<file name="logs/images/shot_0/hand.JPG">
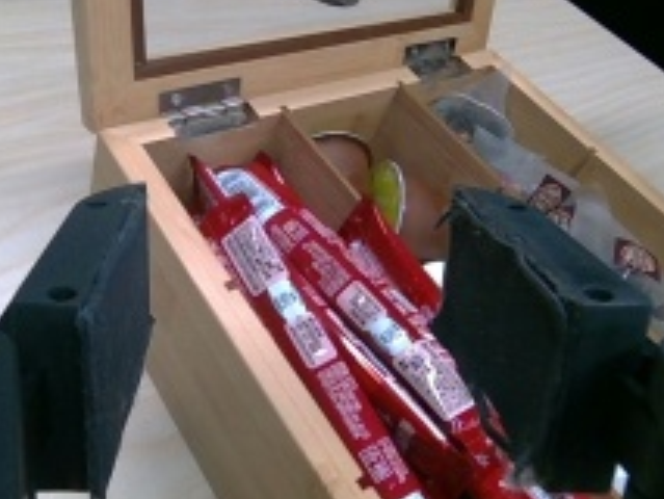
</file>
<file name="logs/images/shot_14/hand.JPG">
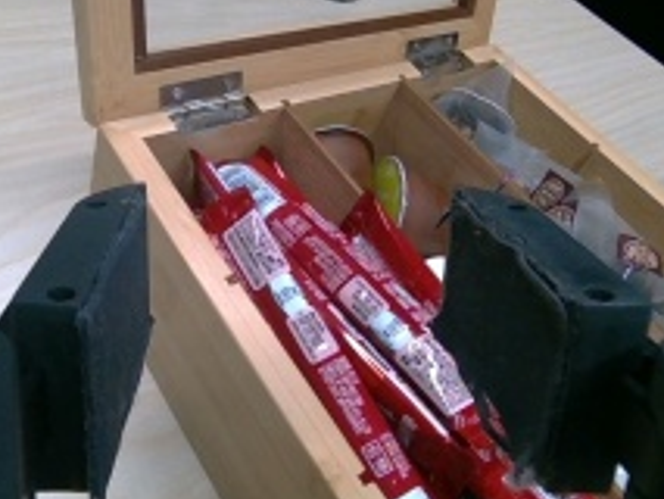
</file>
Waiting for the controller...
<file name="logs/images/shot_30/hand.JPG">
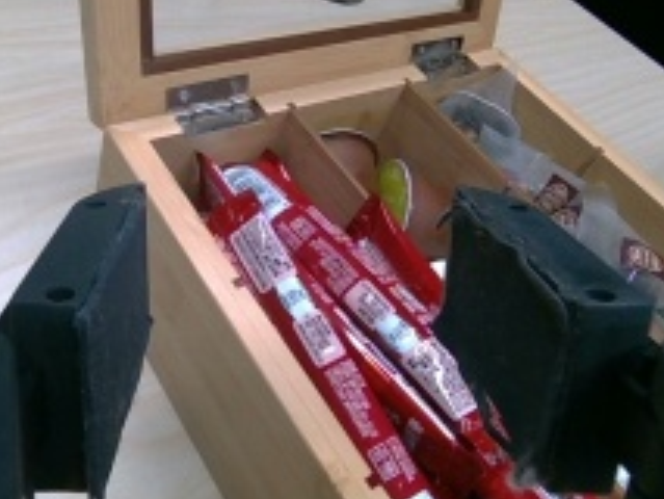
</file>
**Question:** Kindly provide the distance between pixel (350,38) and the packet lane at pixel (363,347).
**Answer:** 6.0 inches

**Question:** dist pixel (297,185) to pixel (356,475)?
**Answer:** 4.8 inches

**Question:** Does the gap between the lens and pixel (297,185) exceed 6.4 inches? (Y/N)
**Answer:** Y

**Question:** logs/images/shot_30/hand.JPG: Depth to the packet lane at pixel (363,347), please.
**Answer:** 8.5 inches

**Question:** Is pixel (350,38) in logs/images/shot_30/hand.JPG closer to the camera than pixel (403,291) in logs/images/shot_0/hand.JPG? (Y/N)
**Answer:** N

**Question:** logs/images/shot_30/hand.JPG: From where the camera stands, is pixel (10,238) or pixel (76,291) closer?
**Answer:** pixel (76,291)

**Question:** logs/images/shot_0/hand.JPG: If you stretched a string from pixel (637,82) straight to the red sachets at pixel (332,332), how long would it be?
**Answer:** 18.3 inches

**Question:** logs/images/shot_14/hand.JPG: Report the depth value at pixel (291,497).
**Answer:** 7.8 inches

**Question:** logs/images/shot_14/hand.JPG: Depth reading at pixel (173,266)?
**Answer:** 8.7 inches

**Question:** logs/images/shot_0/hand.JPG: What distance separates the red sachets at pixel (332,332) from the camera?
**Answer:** 8.6 inches

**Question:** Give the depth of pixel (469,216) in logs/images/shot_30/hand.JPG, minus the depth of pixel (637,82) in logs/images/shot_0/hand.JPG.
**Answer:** -18.7 inches

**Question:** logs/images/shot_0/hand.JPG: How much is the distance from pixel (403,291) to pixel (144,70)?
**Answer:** 4.9 inches

